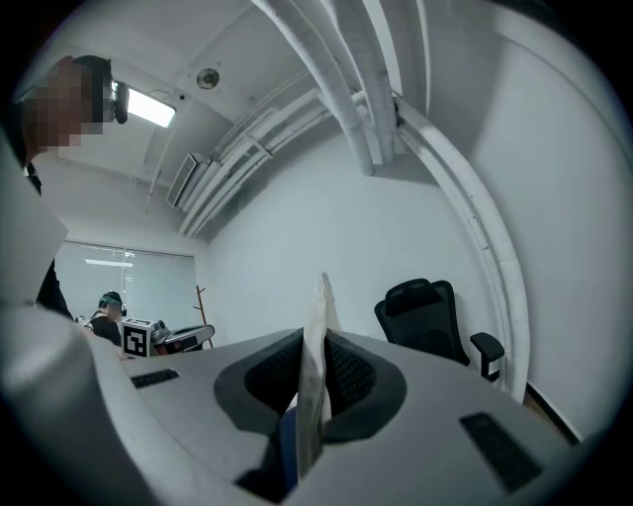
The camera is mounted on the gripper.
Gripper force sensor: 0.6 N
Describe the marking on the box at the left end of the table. black and white square marker pattern
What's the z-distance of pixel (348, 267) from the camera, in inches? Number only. 44.7
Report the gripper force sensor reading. The gripper force sensor reads 0.6 N.
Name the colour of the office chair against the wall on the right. black
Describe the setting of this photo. It is an indoor office-like room with white walls and exposed pipes or ducts along the ceiling.
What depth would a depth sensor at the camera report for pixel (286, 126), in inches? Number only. 46.6
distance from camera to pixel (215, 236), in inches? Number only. 87.4
